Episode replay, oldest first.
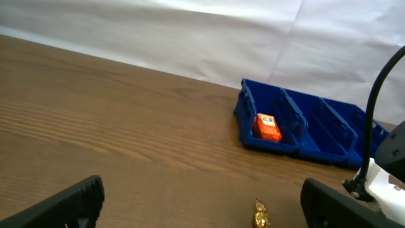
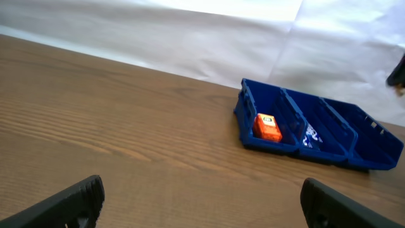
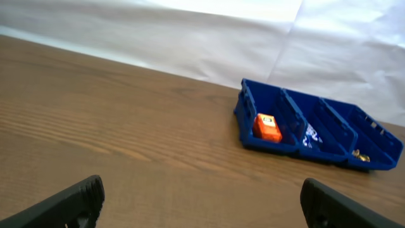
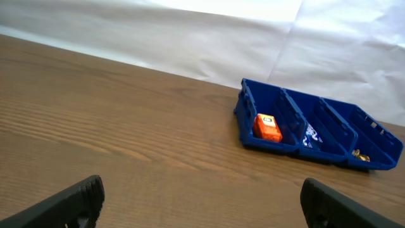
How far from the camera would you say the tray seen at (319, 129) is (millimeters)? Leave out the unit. 461
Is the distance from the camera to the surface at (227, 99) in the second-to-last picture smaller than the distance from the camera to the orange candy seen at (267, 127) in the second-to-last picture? No
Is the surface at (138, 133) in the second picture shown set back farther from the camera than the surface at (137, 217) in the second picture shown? Yes
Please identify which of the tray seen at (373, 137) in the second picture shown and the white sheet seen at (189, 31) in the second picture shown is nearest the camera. tray
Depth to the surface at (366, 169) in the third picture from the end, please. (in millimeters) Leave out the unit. 430
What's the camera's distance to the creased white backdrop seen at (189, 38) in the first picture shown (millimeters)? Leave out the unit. 546
